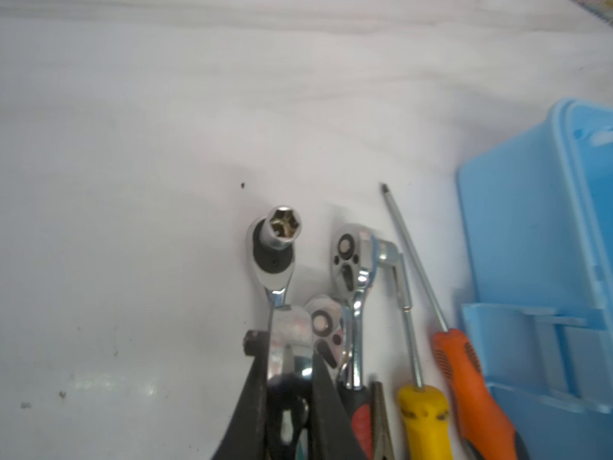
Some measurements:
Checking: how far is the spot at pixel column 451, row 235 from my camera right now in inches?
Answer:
About 8.1 in
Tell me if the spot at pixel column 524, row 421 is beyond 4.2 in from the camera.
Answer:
Yep
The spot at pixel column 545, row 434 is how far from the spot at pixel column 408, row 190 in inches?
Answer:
About 6.4 in
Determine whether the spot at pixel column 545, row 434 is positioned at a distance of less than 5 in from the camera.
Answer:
Nope
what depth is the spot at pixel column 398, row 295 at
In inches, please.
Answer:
About 6.9 in
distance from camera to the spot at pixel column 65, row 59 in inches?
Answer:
About 5.2 in
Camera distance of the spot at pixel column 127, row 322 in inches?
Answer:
About 4.9 in
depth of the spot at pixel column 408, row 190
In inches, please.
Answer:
About 7.8 in
